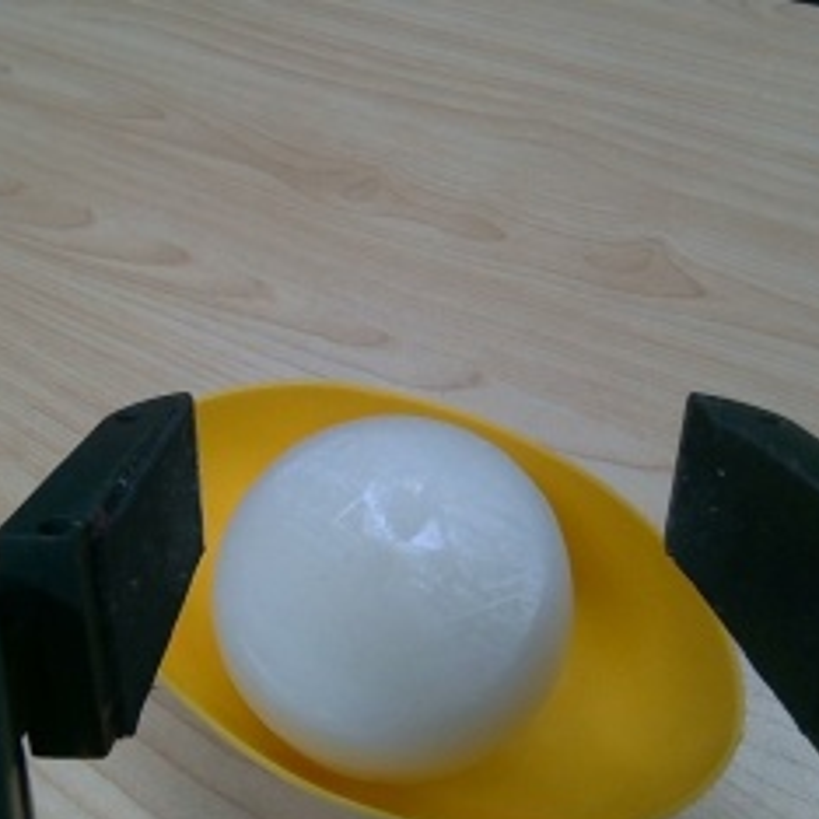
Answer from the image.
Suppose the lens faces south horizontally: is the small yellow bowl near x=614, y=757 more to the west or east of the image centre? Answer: west
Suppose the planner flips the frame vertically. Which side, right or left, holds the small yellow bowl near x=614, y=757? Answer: right
